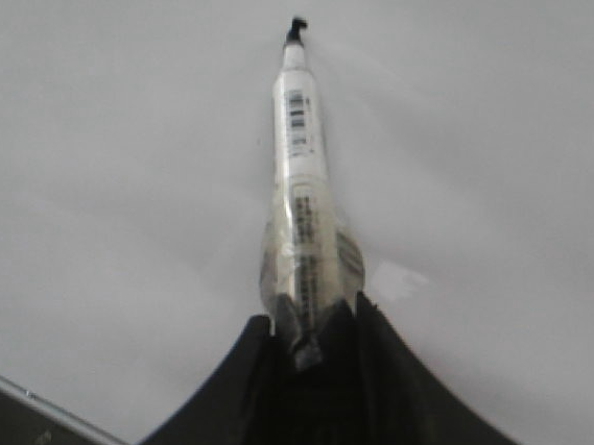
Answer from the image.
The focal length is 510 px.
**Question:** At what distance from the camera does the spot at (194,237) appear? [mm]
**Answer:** 233 millimeters

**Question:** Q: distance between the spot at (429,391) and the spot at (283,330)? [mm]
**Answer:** 34 millimeters

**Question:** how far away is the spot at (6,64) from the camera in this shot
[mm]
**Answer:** 226 millimeters

